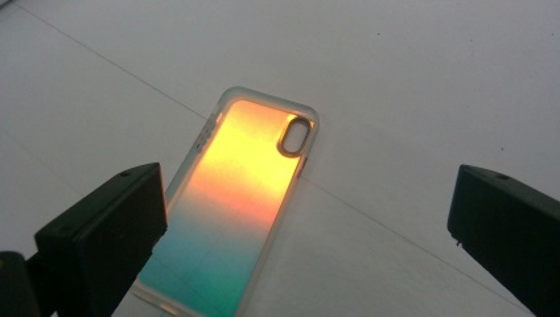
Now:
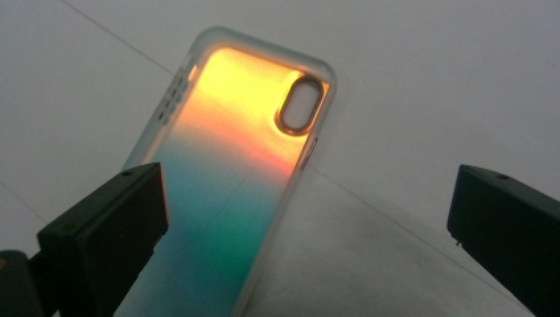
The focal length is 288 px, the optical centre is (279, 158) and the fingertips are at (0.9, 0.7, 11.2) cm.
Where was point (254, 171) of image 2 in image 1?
[262, 183]
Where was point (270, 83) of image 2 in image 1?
[273, 123]
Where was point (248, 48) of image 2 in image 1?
[258, 100]
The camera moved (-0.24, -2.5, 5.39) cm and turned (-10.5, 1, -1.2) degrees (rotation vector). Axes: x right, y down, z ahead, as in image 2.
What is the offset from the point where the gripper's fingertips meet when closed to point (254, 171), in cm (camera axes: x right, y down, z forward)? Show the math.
Match in image 1: (262, 183)
Lens distortion: small
With the camera's turn undone = (262, 183) rotated by (10.5, -1, 1.2) degrees = (257, 130)
Shift in y = 130 − 171 = -41 px
Pixels from centre = 130 − 158 = -28 px
Depth = (focal length × move down − pixels from centre × move ahead) / shift = (288 × (-2.5) − (-28) × 5.39) / (-41) = (-720 − (-150.92)) / (-41) = -569.08 / (-41) = 13.9 cm
Right of the camera = (x − centre x) × depth / focal length = (254 − 279) × 13.9 / 288 = -1.2 cm
Down from the camera = (y − centre y) × depth / focal length = (171 − 158) × 13.9 / 288 = 0.6 cm
From the fingertips = (right, down, depth) − fingertips = (-1.2, 0.6, 13.9) − (0.9, 0.7, 11.2) = (-2.1, -0.1, 2.7) cm
Is that point where the fingertips would close? no
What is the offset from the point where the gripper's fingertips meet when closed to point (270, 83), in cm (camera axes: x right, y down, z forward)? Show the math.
Match in image 1: (273, 123)
Lens distortion: small
With the camera's turn undone = (273, 123) rotated by (10.5, -1, 1.2) degrees = (269, 67)
Shift in y = 67 − 83 = -16 px
Pixels from centre = 67 − 158 = -91 px
Depth = (focal length × move down − pixels from centre × move ahead) / shift = (288 × (-2.5) − (-91) × 5.39) / (-16) = (-720 − (-490.49)) / (-16) = -229.51 / (-16) = 14.3 cm
Right of the camera = (x − centre x) × depth / focal length = (270 − 279) × 14.3 / 288 = -0.4 cm
Down from the camera = (y − centre y) × depth / focal length = (83 − 158) × 14.3 / 288 = -3.7 cm
From the fingertips = (right, down, depth) − fingertips = (-0.4, -3.7, 14.3) − (0.9, 0.7, 11.2) = (-1.3, -4.4, 3.1) cm
Is that point where the fingertips would close? no
